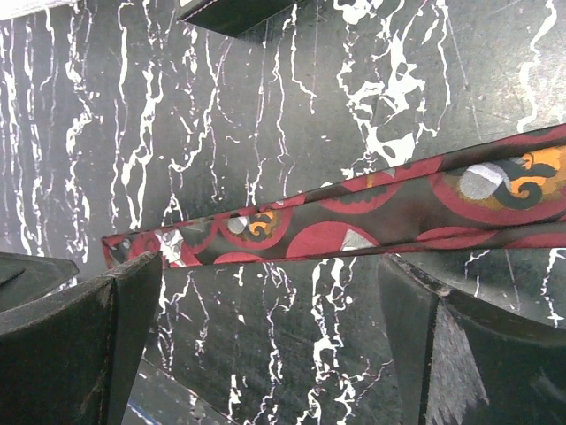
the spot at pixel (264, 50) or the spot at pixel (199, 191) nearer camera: spot at pixel (264, 50)
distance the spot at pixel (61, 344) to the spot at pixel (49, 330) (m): 0.006
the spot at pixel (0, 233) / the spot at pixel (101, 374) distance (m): 0.611
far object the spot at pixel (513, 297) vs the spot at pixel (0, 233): spot at pixel (0, 233)
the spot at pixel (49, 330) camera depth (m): 0.080
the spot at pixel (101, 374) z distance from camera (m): 0.102
